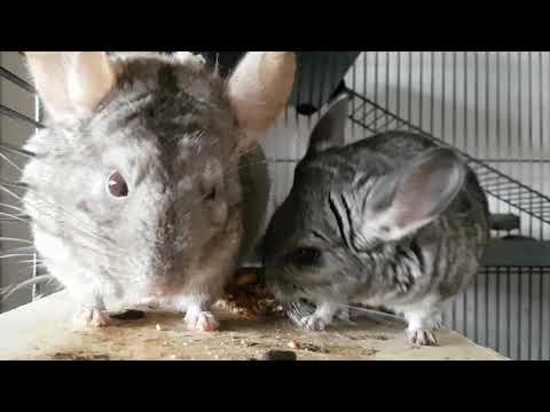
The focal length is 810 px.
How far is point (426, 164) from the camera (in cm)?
41.5
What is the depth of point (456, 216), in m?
0.473
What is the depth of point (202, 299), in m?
0.429
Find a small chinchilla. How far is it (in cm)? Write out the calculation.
Position in the image: (150, 175)
Edges: (86, 326), (198, 56)
Span in pixels = √((198 − 86)² + (326 − 56)²) = 292 px
True span ≈ 14.5 cm
Distance from the camera = focal length × true span / span in pixels = 810 × 14.5 / 292 = 40.2 cm
